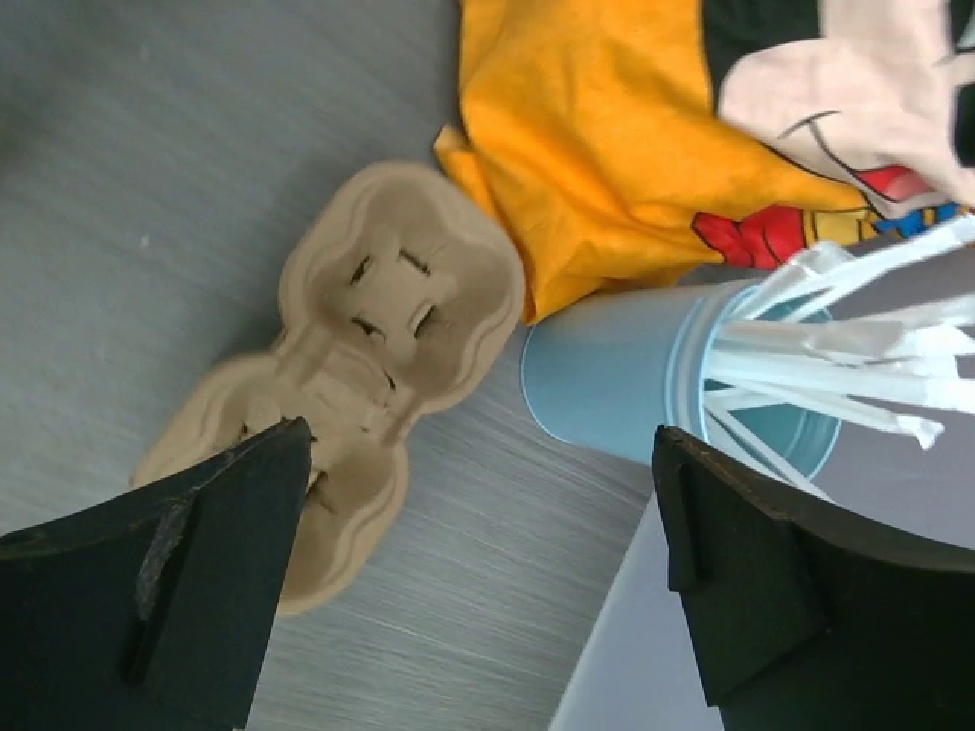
The distance from the gripper fingertips to the beige pulp cup carrier is what in cm? Answer in JSON. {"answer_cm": 18.9}
